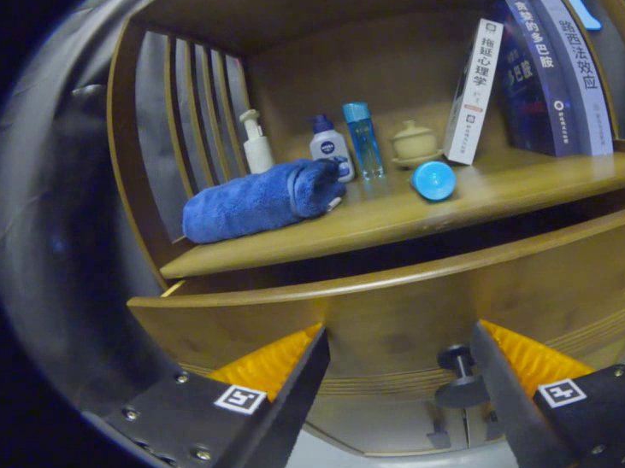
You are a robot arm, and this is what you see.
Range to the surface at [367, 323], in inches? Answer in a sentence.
The surface at [367, 323] is at a depth of 5.6 in.
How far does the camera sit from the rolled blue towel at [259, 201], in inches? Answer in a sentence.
The rolled blue towel at [259, 201] sits 10.1 in from the camera.
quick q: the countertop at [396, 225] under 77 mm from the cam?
no
